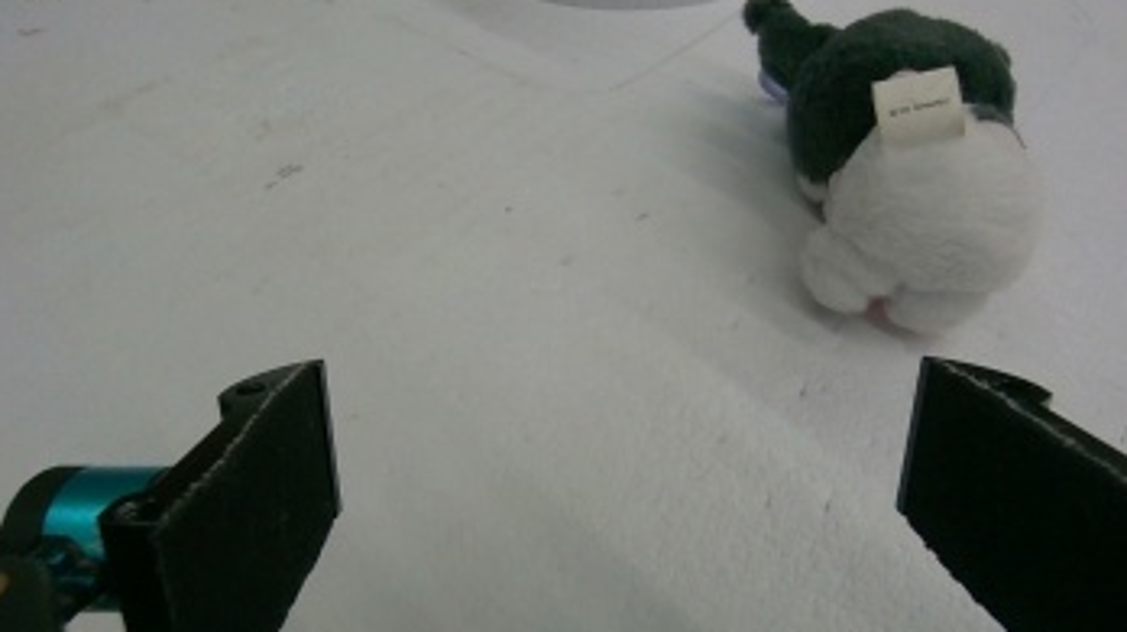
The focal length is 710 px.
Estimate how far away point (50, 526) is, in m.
0.07
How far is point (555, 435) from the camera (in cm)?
17.7
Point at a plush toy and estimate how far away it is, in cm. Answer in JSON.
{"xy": [924, 244], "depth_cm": 16.4}
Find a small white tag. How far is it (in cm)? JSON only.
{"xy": [918, 102], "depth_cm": 16.3}
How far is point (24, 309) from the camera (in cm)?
20.9
